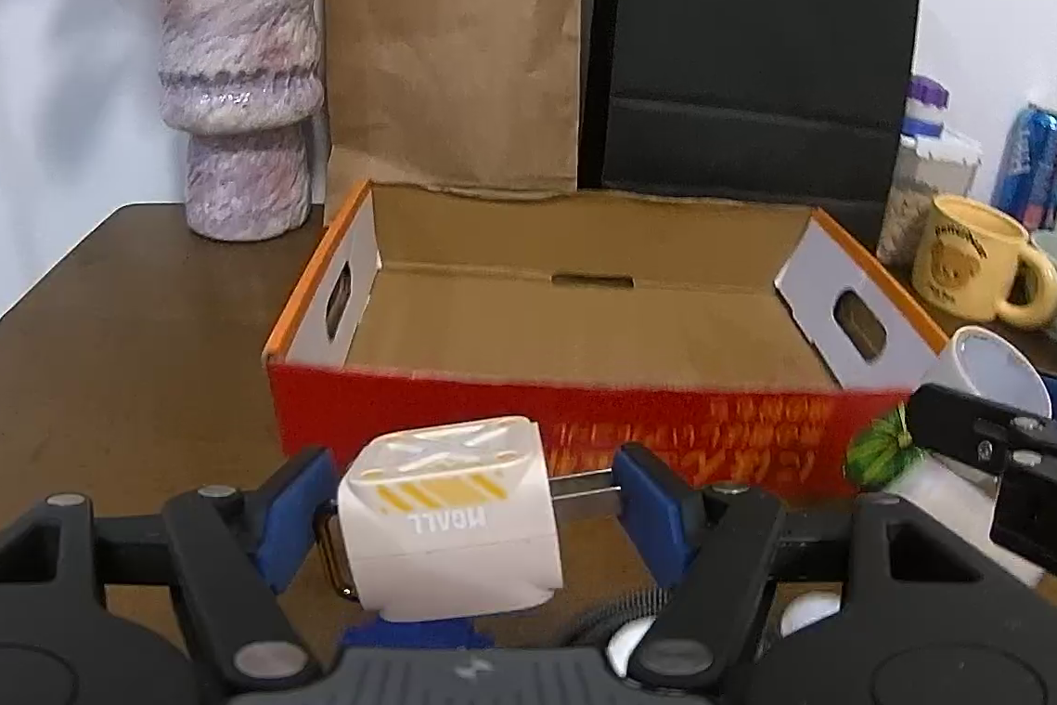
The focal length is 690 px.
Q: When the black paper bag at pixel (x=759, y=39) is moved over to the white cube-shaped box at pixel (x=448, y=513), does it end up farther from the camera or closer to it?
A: Closer.
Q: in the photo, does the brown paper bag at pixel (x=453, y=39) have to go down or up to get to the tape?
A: Down.
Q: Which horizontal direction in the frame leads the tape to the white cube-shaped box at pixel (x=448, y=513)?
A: Left.
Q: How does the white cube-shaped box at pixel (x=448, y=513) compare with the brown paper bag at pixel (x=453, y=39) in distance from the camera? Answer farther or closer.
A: Closer.
